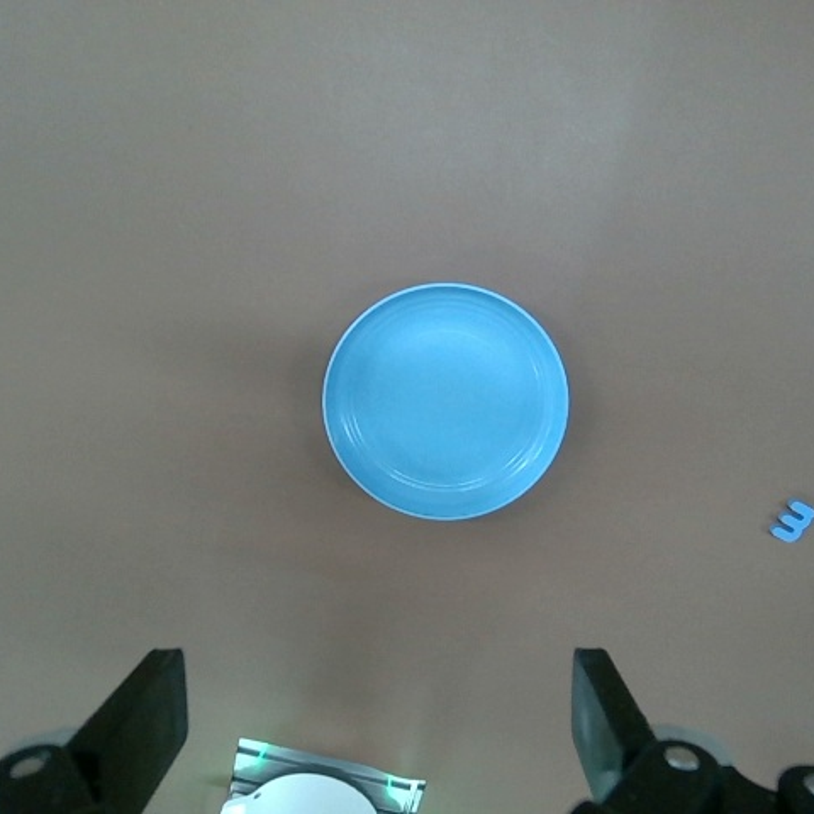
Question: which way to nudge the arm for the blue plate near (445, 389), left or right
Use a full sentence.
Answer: For alignment with the blue plate, the direction of travel is right.

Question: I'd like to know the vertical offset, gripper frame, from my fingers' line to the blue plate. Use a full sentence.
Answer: Relative to where the jaws point in the wrist view, the blue plate is 5.0 centimetres up.

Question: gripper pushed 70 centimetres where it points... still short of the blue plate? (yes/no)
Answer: No.

